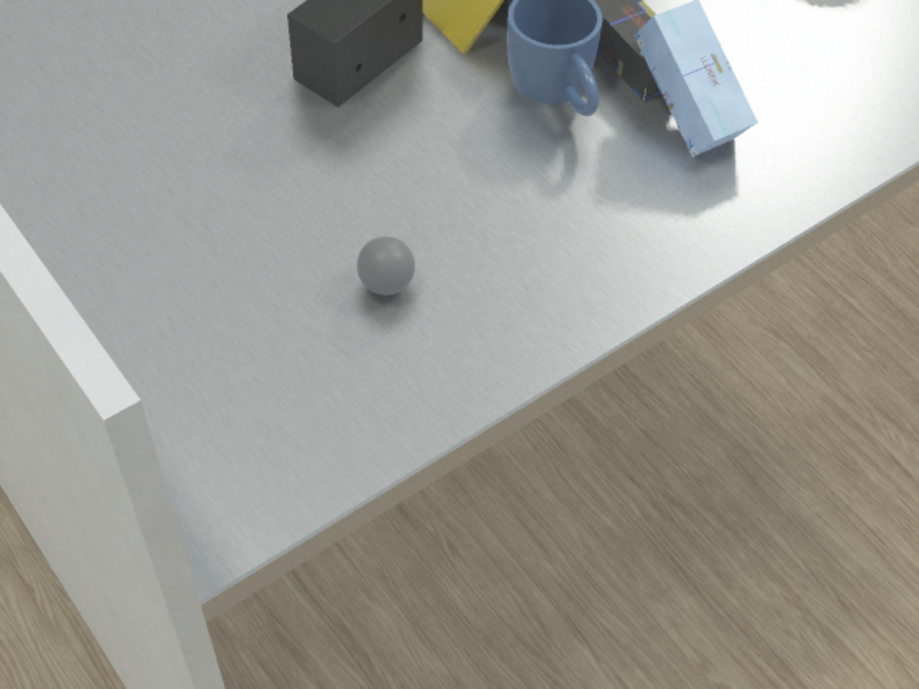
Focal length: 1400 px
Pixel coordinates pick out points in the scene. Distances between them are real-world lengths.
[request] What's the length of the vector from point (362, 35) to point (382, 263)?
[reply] about 22 cm
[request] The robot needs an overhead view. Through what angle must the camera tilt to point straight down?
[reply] about 36°
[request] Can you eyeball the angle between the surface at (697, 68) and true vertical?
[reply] about 61°
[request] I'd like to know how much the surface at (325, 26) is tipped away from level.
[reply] about 1°
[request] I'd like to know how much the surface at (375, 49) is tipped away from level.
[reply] about 90°
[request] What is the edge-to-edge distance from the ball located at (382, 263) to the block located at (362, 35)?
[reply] about 17 cm
